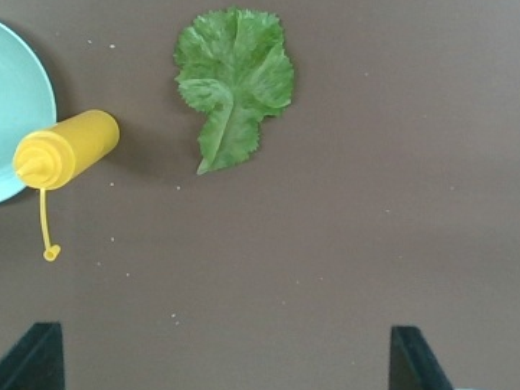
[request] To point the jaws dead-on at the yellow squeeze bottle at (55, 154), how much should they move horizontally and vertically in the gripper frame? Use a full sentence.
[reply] For a straight-on approach to the yellow squeeze bottle at (55, 154), shift the end effector 0.148 metres to the left and 0.016 metres up.
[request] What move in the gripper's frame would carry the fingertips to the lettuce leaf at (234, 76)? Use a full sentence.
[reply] Measured from the fingertips in the end effector's frame, the lettuce leaf at (234, 76) lies 0.019 metres to the left, 0.073 metres up and 0.394 metres forward.
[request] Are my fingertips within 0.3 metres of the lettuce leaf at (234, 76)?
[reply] nope
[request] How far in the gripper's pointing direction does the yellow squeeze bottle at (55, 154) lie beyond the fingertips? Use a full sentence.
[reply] The along-axis distance from the fingertips to the yellow squeeze bottle at (55, 154) works out to 0.261 metres.
